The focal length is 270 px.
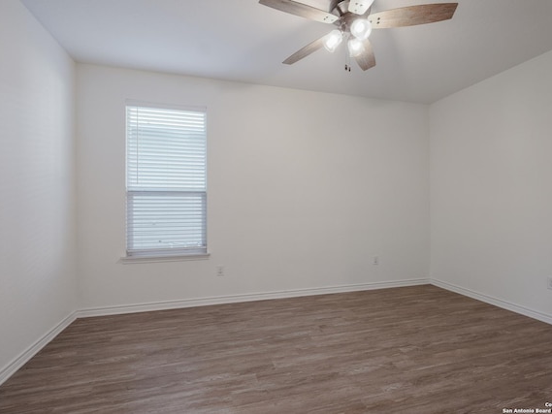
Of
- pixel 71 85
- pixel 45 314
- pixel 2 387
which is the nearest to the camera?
pixel 2 387

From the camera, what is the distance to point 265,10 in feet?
6.66

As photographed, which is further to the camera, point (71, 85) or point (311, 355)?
point (71, 85)

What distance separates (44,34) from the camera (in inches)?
88.3

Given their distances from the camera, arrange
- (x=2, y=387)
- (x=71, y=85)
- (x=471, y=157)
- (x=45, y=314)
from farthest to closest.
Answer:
(x=471, y=157), (x=71, y=85), (x=45, y=314), (x=2, y=387)

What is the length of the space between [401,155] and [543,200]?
1643 millimetres

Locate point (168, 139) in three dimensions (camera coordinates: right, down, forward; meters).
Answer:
(-1.23, -0.77, 3.06)

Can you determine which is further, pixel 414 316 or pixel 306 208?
pixel 306 208

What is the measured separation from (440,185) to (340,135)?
5.45 ft

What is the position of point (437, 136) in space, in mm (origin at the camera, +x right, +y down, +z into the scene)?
(2349, -1034, 3927)

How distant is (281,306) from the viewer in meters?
3.12

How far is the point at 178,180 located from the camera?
122 inches

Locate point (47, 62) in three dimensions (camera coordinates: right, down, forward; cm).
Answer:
(-195, -123, 229)

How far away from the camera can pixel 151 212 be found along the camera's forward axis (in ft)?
9.90

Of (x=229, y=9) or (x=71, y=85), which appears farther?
(x=71, y=85)

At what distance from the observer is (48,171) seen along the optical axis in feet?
7.55

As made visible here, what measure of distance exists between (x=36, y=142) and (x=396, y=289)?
169 inches

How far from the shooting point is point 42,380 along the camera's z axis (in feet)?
5.89

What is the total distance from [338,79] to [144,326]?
3.41m

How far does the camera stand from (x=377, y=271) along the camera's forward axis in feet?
12.6

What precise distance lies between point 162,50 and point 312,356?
303 cm

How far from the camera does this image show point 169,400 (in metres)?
1.62

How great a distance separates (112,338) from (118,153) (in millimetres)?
1841
